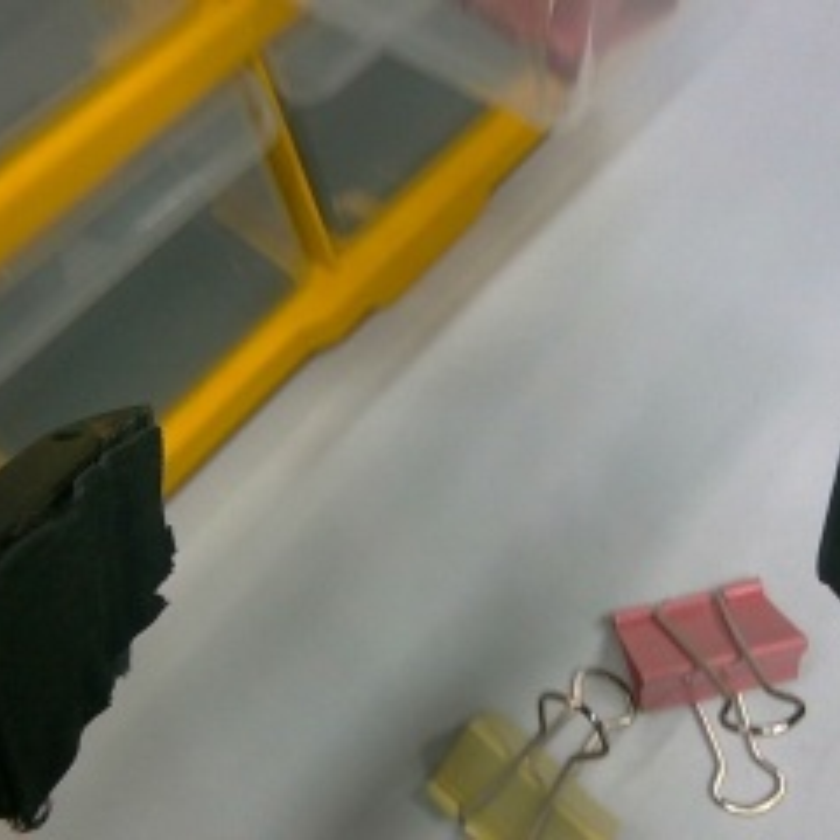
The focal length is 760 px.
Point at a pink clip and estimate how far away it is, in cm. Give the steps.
Pixel: (673, 684)
Edges: (628, 663), (791, 624)
Size in pixels = √((791 - 628)² + (663 - 624)²) = 168 px
True size ≈ 4.2 cm
Depth = focal length · true size / size in pixels = 760 · 4.2 / 168 = 19.0 cm
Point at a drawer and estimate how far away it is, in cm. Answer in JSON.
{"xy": [127, 302], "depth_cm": 19.5}
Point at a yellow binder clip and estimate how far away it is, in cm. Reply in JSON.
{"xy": [512, 796], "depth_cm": 18.1}
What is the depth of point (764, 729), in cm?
19.7
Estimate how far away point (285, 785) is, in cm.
20.4
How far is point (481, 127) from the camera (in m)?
0.265
